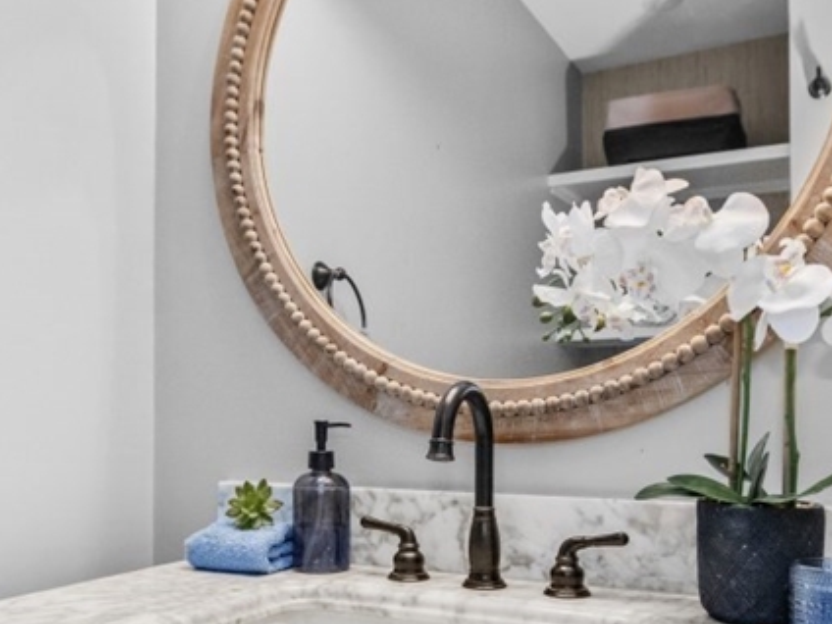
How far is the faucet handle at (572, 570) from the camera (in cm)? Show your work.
Endpoints: (613, 531), (563, 599)
Physical span ≈ 9.5 cm
Apparent span = √((613 − 563)² + (599 − 531)²) = 84 px
Focal length ≈ 840 px
Depth = focal length × physical span ÷ apparent span = 840 × 9.5 ÷ 84 = 95.0 cm
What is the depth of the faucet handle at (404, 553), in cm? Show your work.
Endpoints: (360, 518), (428, 579)
Physical span ≈ 11.4 cm
Apparent span = √((428 − 360)² + (579 − 518)²) = 91 px
Depth = focal length × physical span ÷ apparent span = 840 × 11.4 ÷ 91 = 105.2 cm
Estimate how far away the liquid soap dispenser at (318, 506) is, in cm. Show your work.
Endpoints: (322, 419), (321, 574)
Physical span ≈ 20.3 cm
Apparent span = √((322 − 321)² + (574 − 419)²) = 155 px
Depth = focal length × physical span ÷ apparent span = 840 × 20.3 ÷ 155 = 110.0 cm
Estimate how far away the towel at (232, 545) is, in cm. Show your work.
Endpoints: (185, 542), (294, 550)
Physical span ≈ 15.0 cm
Apparent span = √((294 − 185)² + (550 − 542)²) = 109 px
Depth = focal length × physical span ÷ apparent span = 840 × 15.0 ÷ 109 = 115.6 cm
